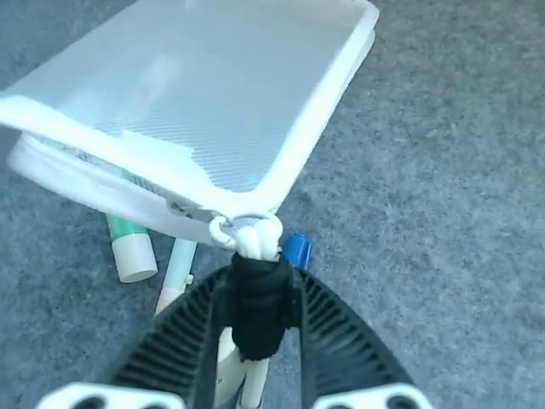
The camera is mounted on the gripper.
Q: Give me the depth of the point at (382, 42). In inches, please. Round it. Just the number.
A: 11
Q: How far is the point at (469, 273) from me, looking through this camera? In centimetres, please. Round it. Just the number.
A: 21
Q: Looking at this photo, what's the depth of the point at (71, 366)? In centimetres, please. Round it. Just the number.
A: 20
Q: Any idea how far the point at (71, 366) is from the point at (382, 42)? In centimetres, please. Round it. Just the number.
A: 28
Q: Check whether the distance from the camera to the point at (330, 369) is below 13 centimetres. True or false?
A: True.
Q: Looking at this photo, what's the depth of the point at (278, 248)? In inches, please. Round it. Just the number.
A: 5
